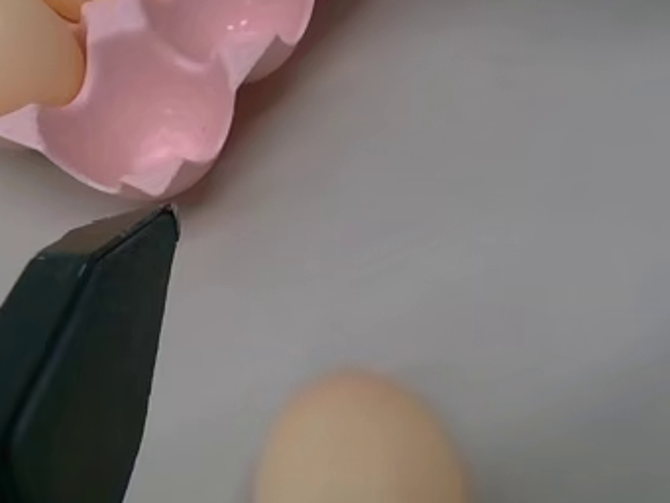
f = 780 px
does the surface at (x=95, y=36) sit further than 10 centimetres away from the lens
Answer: Yes.
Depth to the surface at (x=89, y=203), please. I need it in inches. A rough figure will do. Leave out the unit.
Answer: 9
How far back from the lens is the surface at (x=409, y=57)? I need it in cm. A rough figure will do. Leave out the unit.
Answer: 24
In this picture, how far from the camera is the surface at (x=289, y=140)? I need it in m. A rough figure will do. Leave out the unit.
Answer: 0.23
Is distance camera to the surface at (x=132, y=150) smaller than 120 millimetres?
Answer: No.
